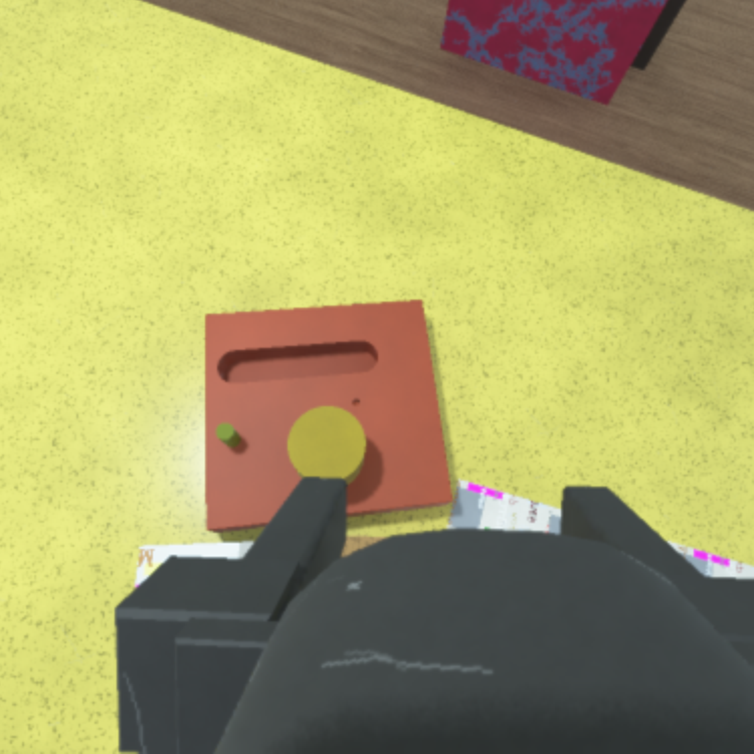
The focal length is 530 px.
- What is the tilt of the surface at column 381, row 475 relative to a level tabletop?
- About 0 deg.
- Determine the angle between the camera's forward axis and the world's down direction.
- About 19 deg.
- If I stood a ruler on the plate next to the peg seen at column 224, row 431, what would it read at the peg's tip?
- About 22mm.
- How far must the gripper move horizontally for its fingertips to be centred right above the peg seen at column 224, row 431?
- About 115mm.
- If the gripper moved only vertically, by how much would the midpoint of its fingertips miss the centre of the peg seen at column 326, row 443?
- About 64mm.
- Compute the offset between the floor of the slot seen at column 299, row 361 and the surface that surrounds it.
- About 19mm.
